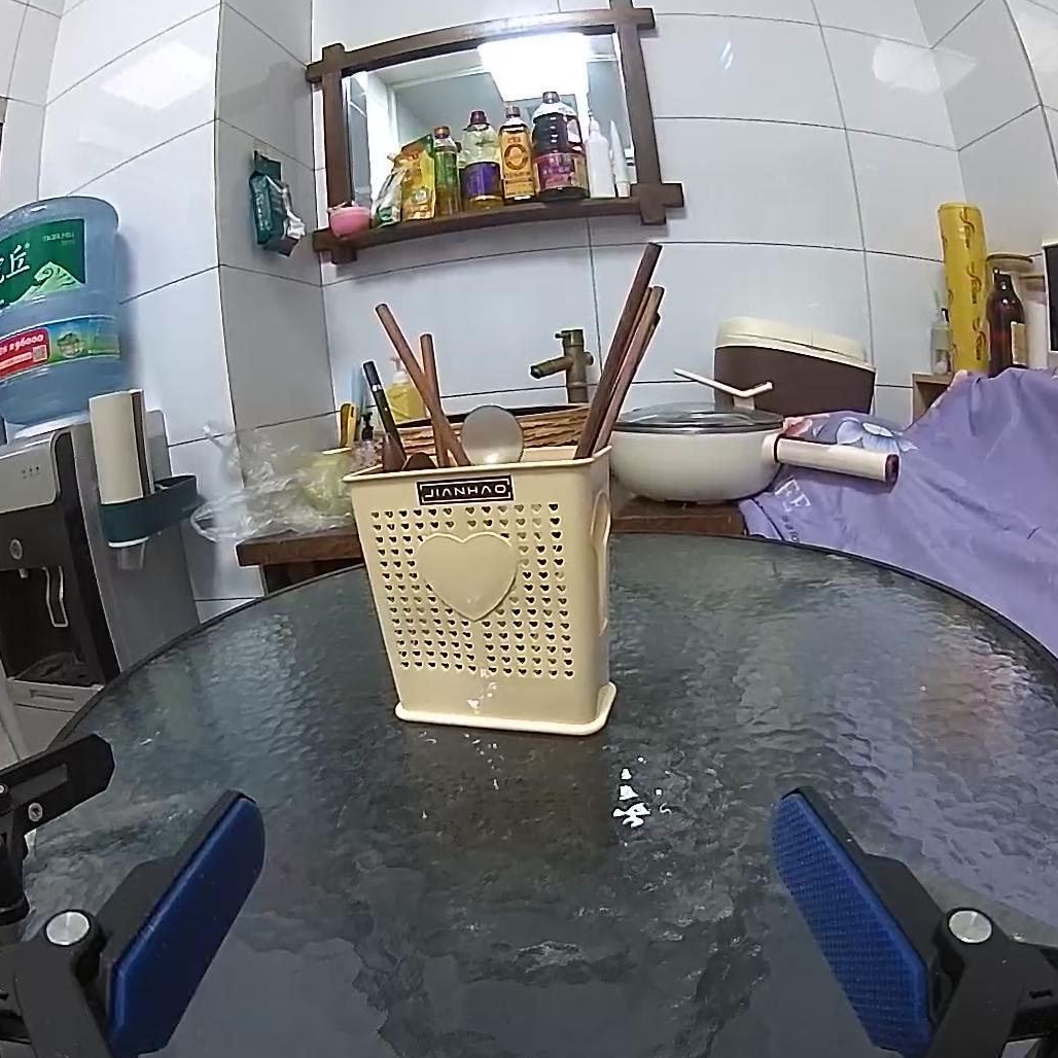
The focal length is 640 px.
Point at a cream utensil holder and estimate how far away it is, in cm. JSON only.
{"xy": [485, 561], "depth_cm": 33.0}
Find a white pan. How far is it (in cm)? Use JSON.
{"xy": [673, 454], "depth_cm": 83.1}
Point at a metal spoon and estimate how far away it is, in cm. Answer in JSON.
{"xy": [491, 435], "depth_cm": 34.7}
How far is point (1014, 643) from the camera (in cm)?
38.2
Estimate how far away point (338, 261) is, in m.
1.188
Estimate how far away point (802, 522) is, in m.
0.793
